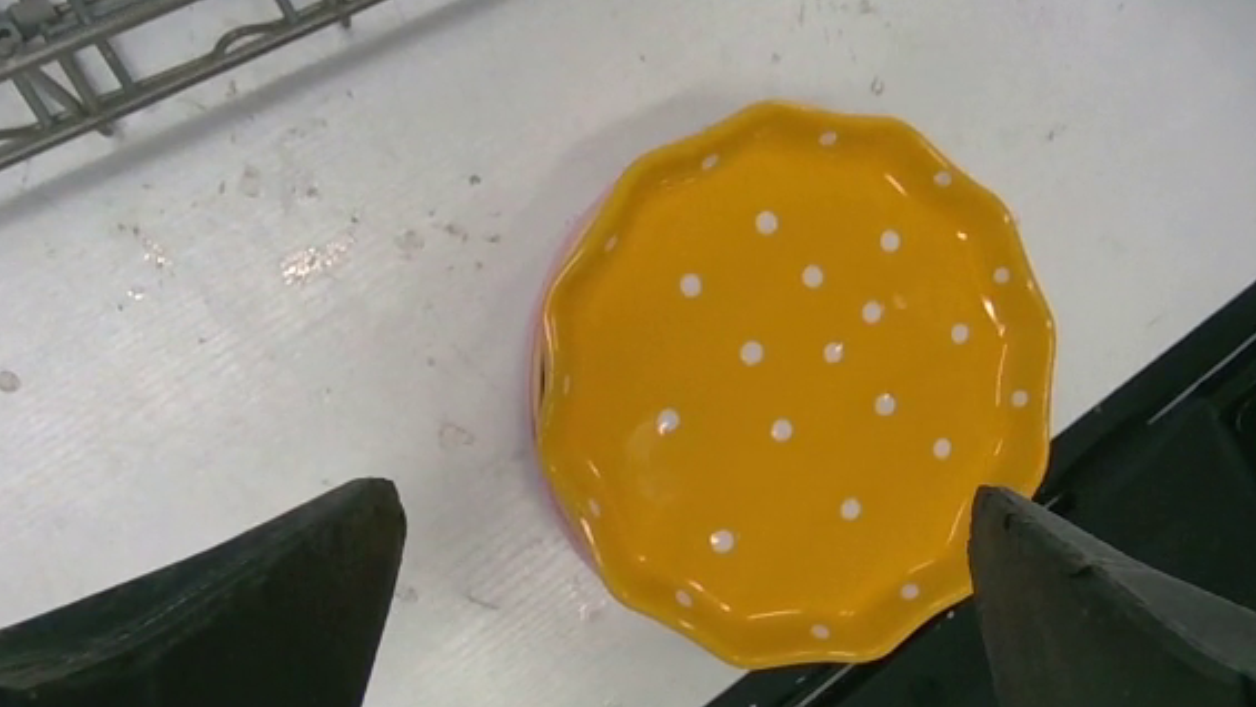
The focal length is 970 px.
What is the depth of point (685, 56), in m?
0.380
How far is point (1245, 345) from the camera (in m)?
0.478
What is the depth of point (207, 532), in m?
0.330
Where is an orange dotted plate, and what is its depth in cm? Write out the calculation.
Position in the image: (794, 341)
Opposite edges: (649, 613), (939, 154)
Span in pixels = √((939 - 649)² + (613 - 154)²) = 543 px
Physical span ≈ 19.1 cm
Distance = focal length × physical span / span in pixels = 970 × 19.1 / 543 = 34.1 cm
